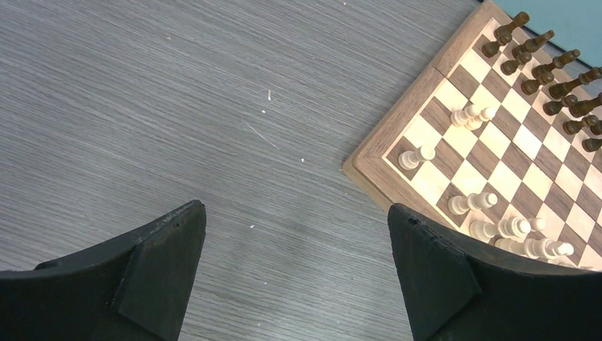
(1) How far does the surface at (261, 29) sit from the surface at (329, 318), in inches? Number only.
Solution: 10.6
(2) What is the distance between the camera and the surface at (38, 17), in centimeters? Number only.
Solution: 25.1
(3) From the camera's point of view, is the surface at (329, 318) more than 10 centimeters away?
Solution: yes
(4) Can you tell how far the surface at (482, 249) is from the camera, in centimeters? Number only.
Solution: 8.7
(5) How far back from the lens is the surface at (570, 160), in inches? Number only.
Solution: 13.2
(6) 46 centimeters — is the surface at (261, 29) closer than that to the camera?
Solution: yes
